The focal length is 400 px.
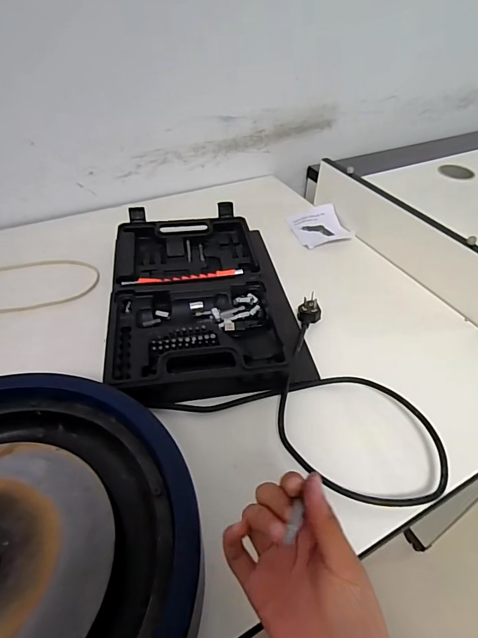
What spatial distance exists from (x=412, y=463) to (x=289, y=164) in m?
0.67

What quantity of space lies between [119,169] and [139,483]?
57.0 centimetres

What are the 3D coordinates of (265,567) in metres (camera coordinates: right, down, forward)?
(0.017, 0.163, 0.258)

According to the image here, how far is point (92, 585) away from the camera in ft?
0.85

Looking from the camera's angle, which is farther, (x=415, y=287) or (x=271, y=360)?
(x=415, y=287)

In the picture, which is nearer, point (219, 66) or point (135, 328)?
point (135, 328)

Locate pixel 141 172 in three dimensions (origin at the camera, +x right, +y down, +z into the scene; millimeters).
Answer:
(-178, -267, 725)

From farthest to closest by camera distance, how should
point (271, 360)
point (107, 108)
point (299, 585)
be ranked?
1. point (107, 108)
2. point (271, 360)
3. point (299, 585)

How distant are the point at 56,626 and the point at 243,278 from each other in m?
0.41

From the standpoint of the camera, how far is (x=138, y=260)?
0.58 m

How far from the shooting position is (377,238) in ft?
2.26

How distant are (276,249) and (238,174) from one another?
26.0 centimetres

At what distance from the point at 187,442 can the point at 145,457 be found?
0.09m

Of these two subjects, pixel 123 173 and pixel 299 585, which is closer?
pixel 299 585

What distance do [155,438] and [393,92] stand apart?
918 millimetres

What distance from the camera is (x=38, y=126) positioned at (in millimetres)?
619

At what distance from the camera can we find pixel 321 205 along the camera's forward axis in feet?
2.43

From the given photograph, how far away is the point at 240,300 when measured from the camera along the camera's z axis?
530 millimetres

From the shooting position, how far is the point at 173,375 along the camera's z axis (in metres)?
0.42

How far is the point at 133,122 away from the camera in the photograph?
0.68 m

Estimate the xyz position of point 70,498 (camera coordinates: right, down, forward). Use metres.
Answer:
(-0.126, 0.134, 0.296)

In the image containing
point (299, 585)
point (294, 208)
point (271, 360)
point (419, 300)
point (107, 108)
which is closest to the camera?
point (299, 585)

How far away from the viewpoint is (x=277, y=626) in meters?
0.24
